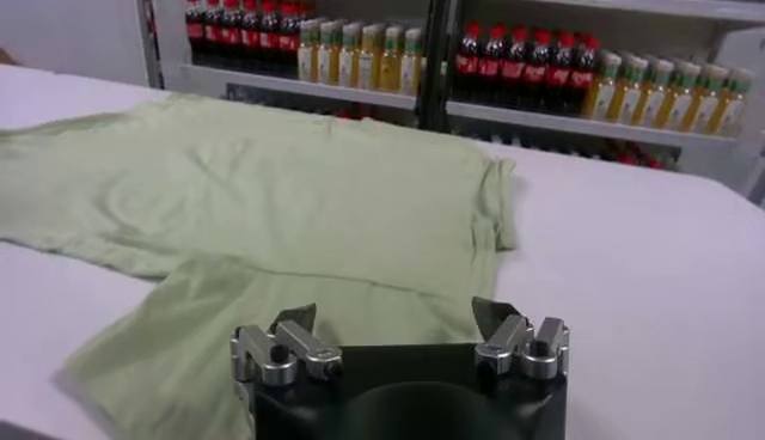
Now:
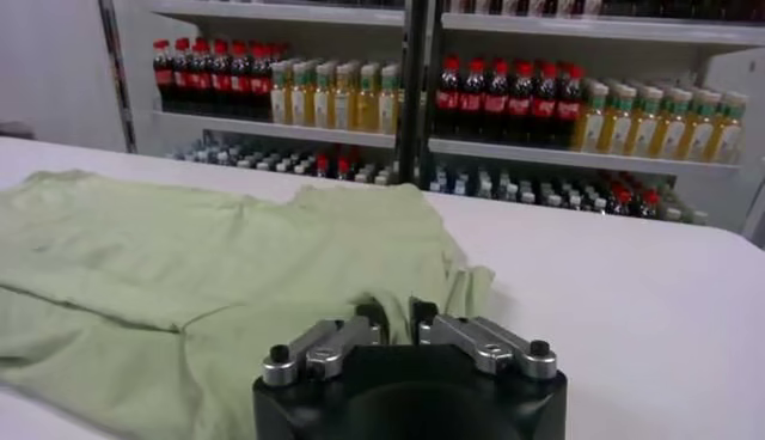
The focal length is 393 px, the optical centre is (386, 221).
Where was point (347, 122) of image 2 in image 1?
[369, 82]
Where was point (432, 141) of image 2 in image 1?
[449, 104]
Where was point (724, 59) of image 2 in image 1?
[738, 36]
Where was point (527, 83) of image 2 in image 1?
[544, 51]
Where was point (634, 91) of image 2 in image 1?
[645, 63]
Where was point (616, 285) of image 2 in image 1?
[608, 208]
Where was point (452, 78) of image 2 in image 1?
[472, 43]
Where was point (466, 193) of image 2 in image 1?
hidden
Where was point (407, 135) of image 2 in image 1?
[425, 98]
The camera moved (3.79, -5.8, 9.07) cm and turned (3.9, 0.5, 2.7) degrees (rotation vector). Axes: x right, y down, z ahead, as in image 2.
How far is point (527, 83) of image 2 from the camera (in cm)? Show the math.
Match in image 1: (544, 51)
Lens distortion: small
With the camera's turn undone = (544, 51) rotated by (-3.9, -0.5, -2.7) degrees = (529, 76)
Parallax in y = 76 − 83 = -7 px, too small to triangulate
Depth by eye ≈ 116.4 cm
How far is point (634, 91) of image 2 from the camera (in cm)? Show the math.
Match in image 1: (645, 63)
Lens distortion: small
With the camera's turn undone = (645, 63) rotated by (-3.9, -0.5, -2.7) degrees = (627, 83)
Parallax in y = 83 − 91 = -8 px, too small to triangulate
Depth by eye ≈ 110.9 cm
